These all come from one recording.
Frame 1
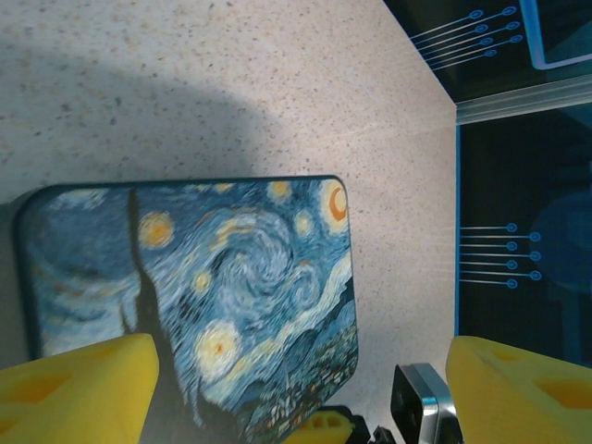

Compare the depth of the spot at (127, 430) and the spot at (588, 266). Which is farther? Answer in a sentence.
The spot at (588, 266) is more distant.

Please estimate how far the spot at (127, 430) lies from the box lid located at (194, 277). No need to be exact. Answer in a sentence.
It's about 63 millimeters.

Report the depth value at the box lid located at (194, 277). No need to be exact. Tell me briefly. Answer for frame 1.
About 137 millimeters from the camera.

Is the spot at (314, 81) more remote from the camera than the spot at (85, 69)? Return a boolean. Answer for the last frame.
True

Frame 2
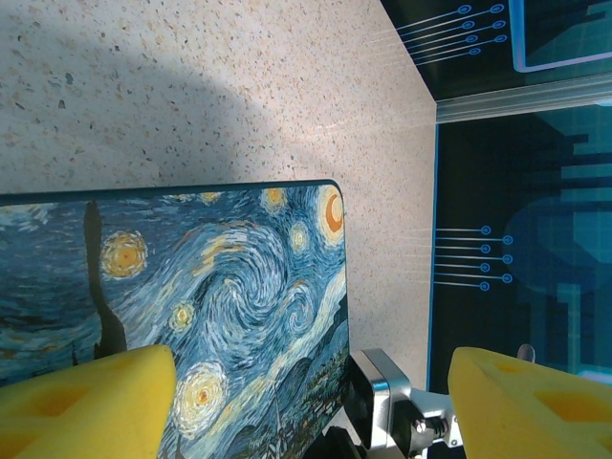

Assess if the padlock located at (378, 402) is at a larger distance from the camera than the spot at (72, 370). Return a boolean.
True

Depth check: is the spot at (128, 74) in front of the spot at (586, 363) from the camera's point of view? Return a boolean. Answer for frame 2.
True

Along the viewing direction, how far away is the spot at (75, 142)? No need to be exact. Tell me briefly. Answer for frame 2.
157 millimeters, roughly.

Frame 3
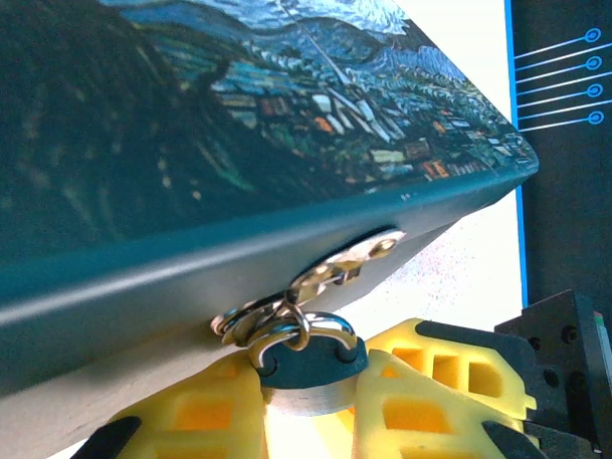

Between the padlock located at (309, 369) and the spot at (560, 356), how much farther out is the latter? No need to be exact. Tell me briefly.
Looks like 55 millimeters.

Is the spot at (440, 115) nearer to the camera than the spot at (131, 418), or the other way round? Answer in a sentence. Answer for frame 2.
The spot at (131, 418) is closer.

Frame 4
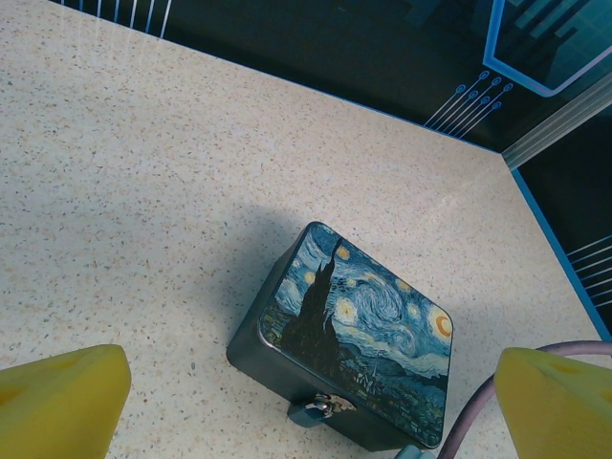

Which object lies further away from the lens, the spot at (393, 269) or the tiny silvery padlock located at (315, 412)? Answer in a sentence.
The farther one is the spot at (393, 269).

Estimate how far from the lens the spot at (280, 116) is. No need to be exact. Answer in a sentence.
I'd say 512 millimeters.

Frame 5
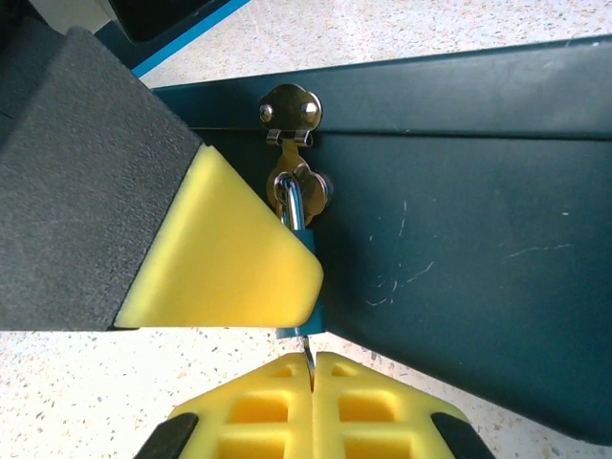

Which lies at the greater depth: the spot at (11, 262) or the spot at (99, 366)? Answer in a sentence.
The spot at (99, 366) sits farther back.

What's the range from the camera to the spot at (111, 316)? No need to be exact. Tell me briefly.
Close to 63 millimeters.

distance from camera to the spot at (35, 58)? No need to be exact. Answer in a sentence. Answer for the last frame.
I'd estimate 61 millimeters.

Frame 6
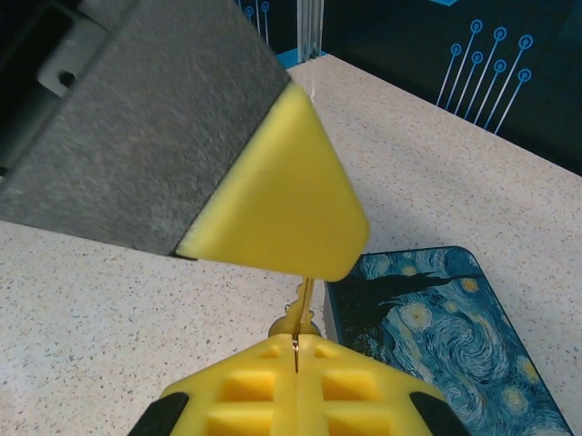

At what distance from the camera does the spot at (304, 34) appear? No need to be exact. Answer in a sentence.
It's about 753 millimeters away.

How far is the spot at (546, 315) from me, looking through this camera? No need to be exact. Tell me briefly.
Maybe 344 millimeters.

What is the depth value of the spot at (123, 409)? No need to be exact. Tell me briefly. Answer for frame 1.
78 millimeters or so.

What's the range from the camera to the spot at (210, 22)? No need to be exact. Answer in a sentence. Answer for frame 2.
It's about 222 millimeters away.

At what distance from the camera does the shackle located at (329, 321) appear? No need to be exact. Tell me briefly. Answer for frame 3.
Looks like 78 millimeters.

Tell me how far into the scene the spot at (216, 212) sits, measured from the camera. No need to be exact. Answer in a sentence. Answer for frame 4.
The spot at (216, 212) sits about 382 millimeters away.

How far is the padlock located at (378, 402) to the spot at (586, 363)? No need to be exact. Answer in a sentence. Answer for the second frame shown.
It's about 638 millimeters.

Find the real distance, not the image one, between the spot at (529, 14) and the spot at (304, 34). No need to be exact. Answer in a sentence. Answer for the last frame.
I'd say 428 millimeters.

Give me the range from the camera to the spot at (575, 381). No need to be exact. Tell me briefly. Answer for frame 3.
127 millimeters, roughly.

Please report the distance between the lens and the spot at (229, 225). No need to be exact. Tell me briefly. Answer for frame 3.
53 millimeters or so.

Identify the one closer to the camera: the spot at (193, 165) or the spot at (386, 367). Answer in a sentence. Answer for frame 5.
The spot at (193, 165) is the nearer one.

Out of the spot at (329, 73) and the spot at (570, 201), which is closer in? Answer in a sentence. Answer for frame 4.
Pretty sure it's the spot at (329, 73).

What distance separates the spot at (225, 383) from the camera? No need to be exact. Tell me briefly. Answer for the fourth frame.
Roughly 301 millimeters.

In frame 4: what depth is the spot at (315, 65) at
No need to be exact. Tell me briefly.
Estimated at 580 millimeters.

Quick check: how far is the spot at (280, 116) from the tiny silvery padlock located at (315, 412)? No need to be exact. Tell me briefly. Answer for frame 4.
approx 372 millimeters

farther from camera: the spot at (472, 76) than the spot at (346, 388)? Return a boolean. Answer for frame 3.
True

